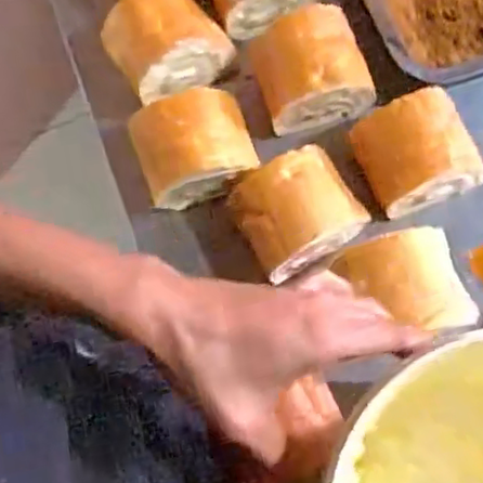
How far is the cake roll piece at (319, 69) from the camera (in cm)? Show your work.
Endpoints: (288, 13), (332, 127)
Real size: about 10.0 cm
Apparent size = sqrt((332 - 288)^2 + (127 - 13)^2) = 122 px
Focal length: about 700 px
Distance = focal length * real size / apparent size = 700 * 10.0 / 122 = 57.4 cm
